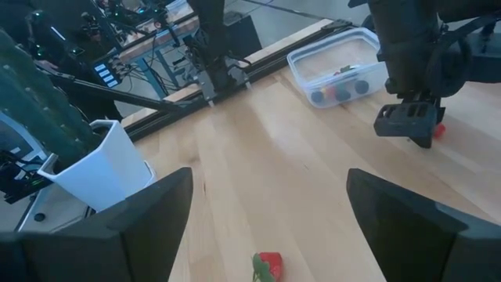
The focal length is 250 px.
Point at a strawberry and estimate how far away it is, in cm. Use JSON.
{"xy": [267, 261], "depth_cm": 27.4}
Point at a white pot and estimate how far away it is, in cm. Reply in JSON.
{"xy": [112, 173], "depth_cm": 40.1}
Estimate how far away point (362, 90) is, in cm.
45.5
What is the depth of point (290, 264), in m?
0.292
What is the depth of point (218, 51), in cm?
59.1
